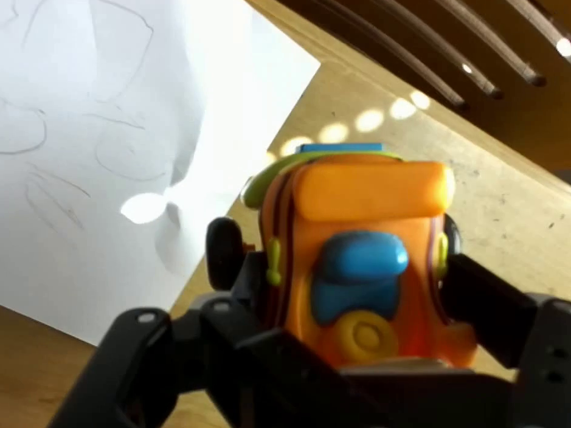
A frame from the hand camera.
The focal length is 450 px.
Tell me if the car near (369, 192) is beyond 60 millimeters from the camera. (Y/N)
Y

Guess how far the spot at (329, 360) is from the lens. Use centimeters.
13.9 centimeters

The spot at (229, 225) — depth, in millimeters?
166 millimeters

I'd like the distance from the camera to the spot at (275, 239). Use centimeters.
14.0 centimeters

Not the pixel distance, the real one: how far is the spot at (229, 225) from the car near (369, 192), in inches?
2.3 inches

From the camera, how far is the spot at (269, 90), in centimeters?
26.0 centimeters

